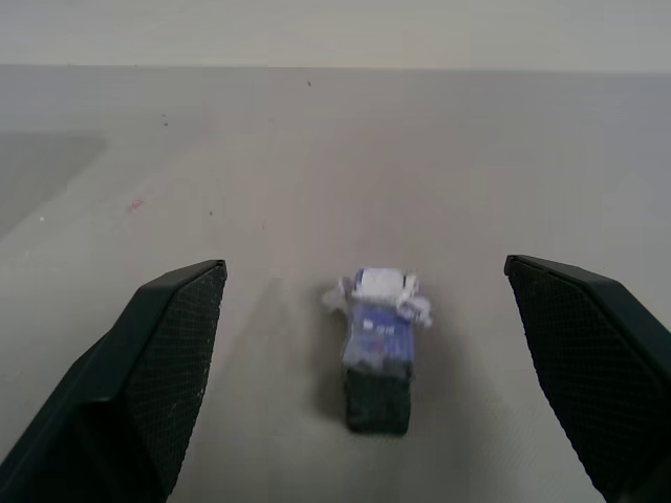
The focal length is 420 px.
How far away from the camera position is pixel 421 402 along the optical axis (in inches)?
4.25

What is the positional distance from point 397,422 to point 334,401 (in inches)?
0.68

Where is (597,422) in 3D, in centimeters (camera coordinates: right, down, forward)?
(4.4, 2.8, 6.7)

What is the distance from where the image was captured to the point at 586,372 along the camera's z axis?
0.226 feet

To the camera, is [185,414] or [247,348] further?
[247,348]

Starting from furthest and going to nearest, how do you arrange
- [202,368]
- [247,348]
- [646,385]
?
[247,348] → [202,368] → [646,385]

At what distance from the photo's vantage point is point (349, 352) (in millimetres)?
103

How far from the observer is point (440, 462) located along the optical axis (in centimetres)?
9.6

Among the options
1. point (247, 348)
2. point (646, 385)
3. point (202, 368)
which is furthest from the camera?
point (247, 348)

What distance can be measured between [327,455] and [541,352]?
0.05m

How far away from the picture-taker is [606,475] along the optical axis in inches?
2.55

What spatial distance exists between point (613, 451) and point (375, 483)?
5.0 centimetres

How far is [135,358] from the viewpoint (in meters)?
0.06

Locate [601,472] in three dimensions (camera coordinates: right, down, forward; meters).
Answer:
(0.044, 0.036, 0.066)

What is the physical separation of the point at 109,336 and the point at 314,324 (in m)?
0.07

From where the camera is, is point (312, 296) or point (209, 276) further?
point (312, 296)

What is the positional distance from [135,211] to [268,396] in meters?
0.11

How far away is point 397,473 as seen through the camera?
9.4 cm

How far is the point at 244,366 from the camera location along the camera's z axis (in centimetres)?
11.4

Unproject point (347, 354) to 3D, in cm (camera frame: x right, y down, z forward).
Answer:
(0.4, 2.6, 10.3)

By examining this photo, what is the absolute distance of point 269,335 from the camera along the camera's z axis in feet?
0.40

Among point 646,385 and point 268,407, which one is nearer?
point 646,385
